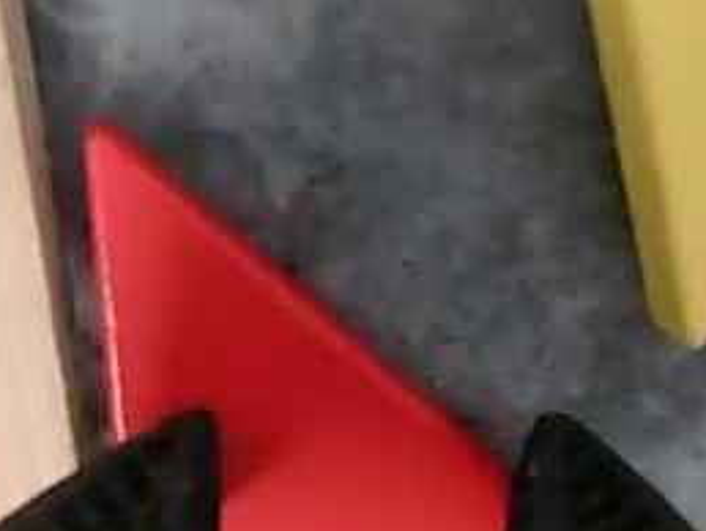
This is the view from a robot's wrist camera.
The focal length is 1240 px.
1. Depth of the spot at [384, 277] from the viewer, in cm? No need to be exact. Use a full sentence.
Relative to the camera, the spot at [384, 277] sits at a depth of 13 cm.
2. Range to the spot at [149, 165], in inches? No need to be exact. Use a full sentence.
The spot at [149, 165] has a depth from the camera of 5 in.
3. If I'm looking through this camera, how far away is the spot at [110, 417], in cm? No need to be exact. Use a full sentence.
The z-distance from the camera to the spot at [110, 417] is 13 cm.
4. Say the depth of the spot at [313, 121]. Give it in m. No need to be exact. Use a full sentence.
From the viewpoint of this photo, the spot at [313, 121] is 0.13 m away.
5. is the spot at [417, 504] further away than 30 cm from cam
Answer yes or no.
no
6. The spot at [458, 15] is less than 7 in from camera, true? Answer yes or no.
yes
